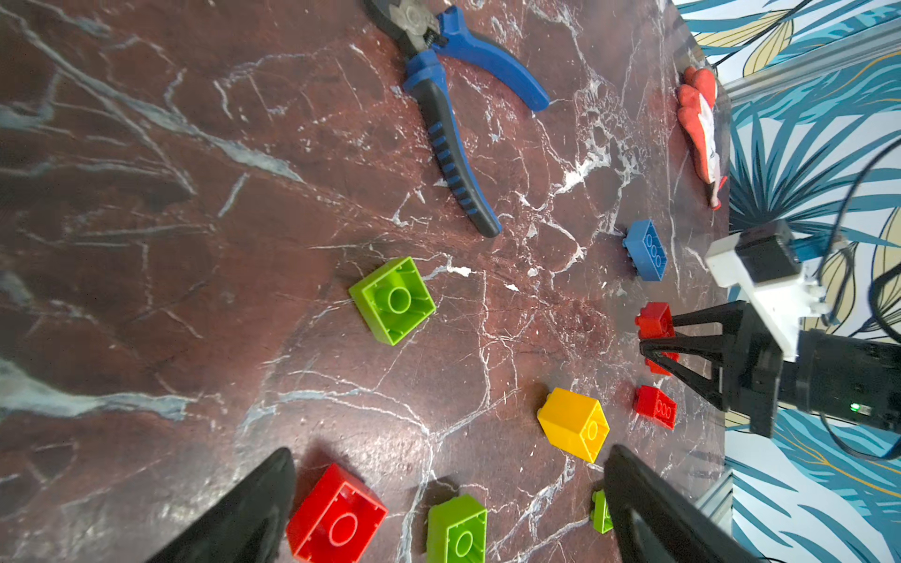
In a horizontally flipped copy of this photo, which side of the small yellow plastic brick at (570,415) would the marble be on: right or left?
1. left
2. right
2
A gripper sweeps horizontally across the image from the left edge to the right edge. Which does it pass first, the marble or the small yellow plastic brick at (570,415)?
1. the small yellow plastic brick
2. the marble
2
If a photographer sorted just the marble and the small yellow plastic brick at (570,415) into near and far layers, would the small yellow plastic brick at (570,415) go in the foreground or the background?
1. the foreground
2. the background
2
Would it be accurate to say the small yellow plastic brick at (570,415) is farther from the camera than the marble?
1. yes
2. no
1
